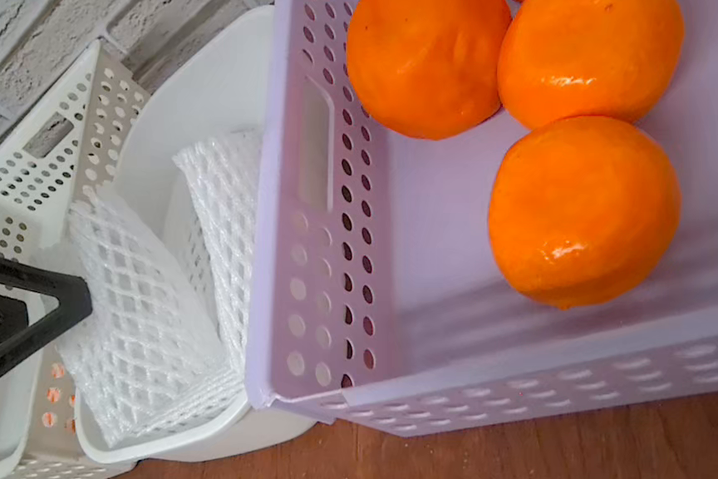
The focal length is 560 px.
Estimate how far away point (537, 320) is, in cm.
22.1
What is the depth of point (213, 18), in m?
0.507
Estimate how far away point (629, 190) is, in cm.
17.4
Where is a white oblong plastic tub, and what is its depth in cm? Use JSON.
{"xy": [212, 97], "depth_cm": 37.7}
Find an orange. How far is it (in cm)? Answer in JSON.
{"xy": [582, 219], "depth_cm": 17.8}
